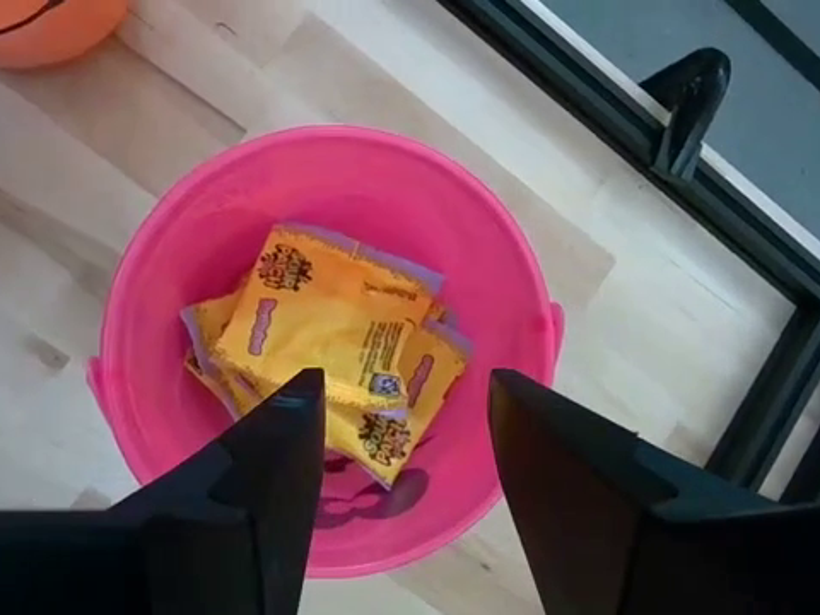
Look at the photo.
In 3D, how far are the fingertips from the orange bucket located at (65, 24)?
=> 23.1 centimeters.
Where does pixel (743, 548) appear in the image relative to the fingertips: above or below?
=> Below.
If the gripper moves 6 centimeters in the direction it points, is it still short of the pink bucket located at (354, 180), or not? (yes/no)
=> Yes.
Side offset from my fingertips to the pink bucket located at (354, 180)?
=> Left 1.6 centimeters.
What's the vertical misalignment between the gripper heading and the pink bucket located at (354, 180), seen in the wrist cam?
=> Up 2.7 centimeters.
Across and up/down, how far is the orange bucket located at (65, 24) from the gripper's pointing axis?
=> Left 13.9 centimeters / up 8.4 centimeters.
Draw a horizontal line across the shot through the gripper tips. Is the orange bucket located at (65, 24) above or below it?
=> Above.
